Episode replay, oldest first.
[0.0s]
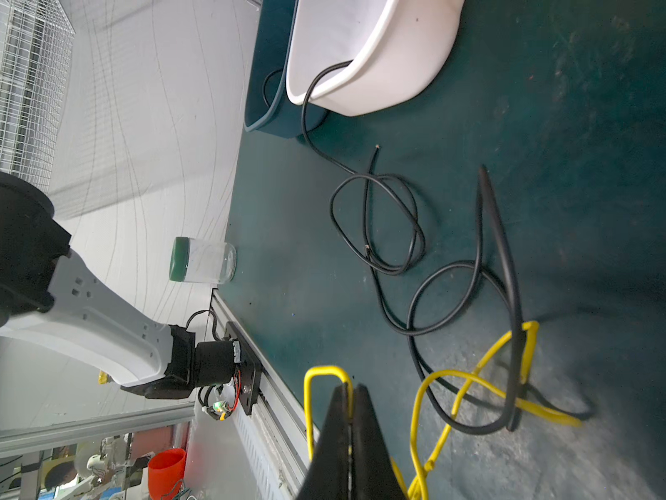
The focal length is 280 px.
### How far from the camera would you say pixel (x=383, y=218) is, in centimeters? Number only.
22.6

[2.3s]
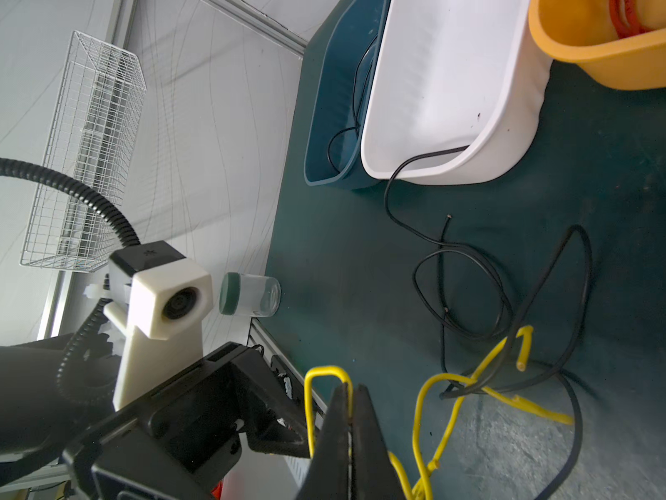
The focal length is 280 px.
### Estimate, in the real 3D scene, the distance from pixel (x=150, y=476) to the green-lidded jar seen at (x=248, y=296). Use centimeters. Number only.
46.8

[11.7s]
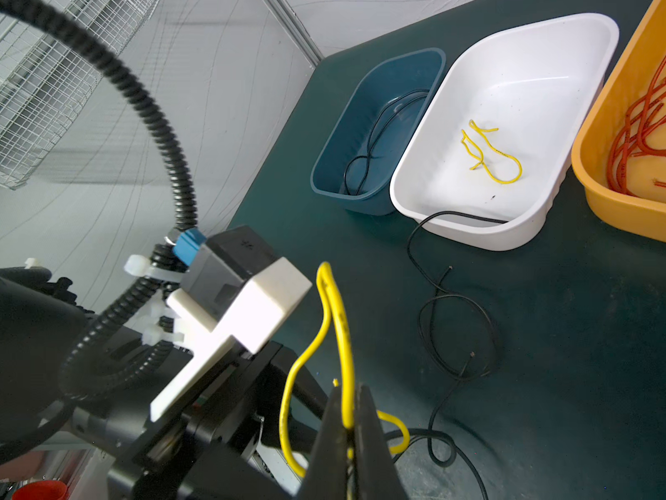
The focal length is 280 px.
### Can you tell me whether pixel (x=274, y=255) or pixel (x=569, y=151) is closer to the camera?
pixel (x=274, y=255)

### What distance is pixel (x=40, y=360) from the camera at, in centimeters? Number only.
13.6

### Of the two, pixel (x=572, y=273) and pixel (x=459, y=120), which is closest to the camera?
pixel (x=572, y=273)

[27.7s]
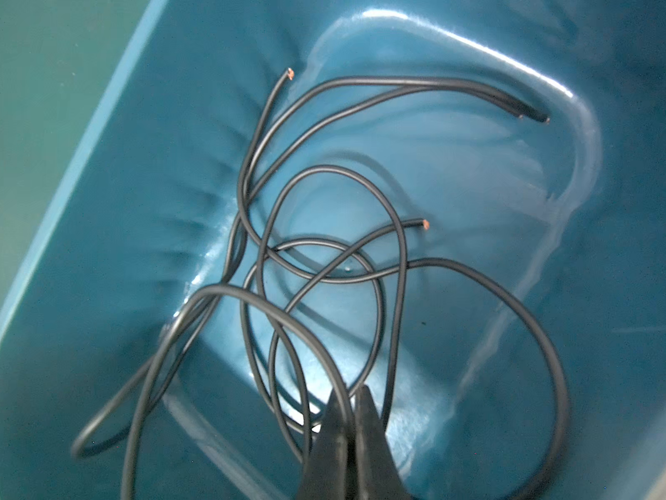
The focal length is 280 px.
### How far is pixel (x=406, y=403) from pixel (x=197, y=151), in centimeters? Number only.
13.5

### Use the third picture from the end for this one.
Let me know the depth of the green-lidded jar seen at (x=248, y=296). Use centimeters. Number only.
59.4

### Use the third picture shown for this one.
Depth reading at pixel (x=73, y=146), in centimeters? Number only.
54.5

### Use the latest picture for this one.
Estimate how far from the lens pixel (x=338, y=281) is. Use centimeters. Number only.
12.6

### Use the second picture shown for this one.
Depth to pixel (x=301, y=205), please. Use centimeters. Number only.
61.5

